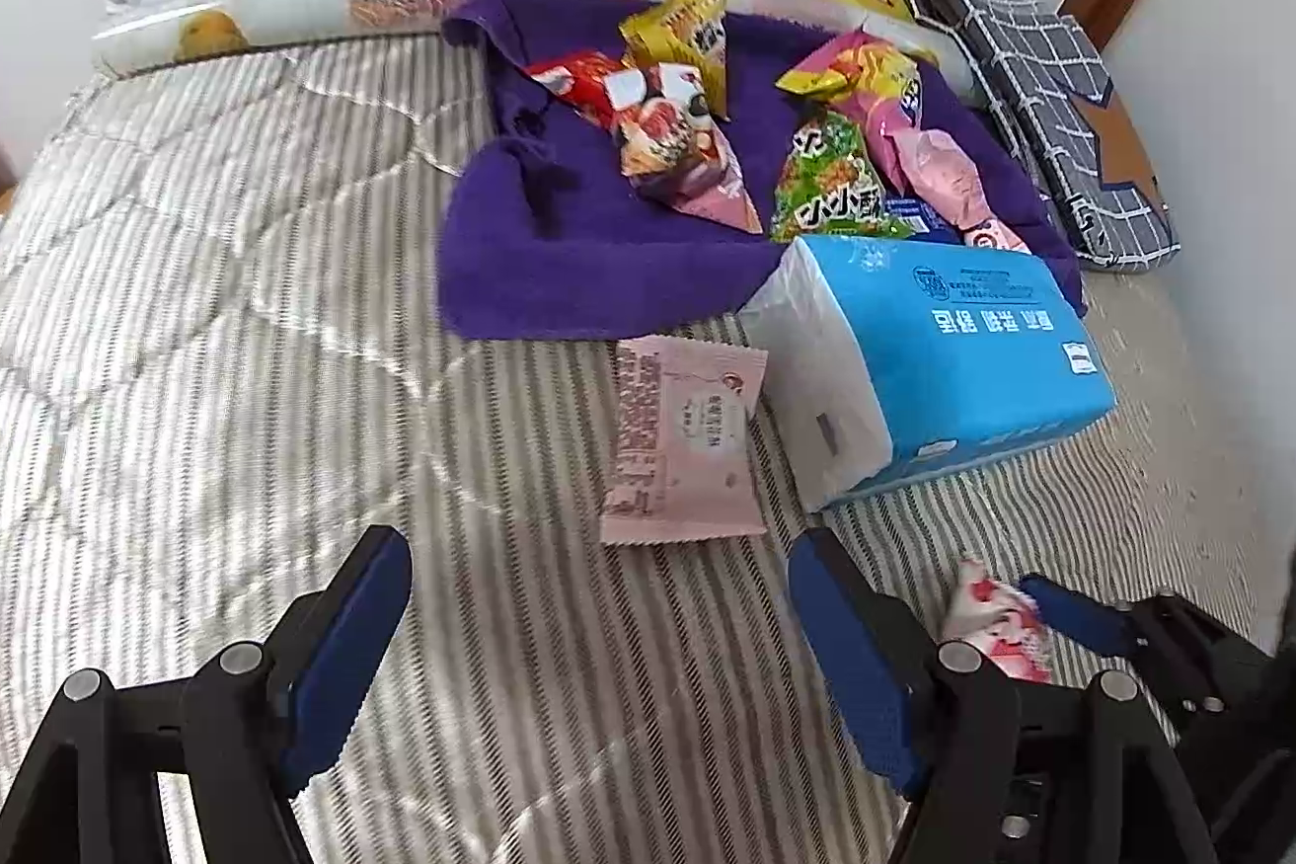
Not the length, the width: how wide is the flat pink packet at (680, 441)?
A: 4 cm
B: 7 cm
A: 4 cm
Checking: how far is the blue tissue pack at (936, 360) from my camera right now?
A: 18 cm
B: 30 cm
C: 11 cm
A: 18 cm
what is distance of the flat pink packet at (680, 441) to the camera
A: 35 cm
B: 20 cm
B: 20 cm
What's the as-the-crow-flies distance from the purple towel at (511, 253) to the grey-and-white striped quilt at (215, 301)?
A: 123 cm
B: 57 cm
C: 13 cm
D: 27 cm
C: 13 cm
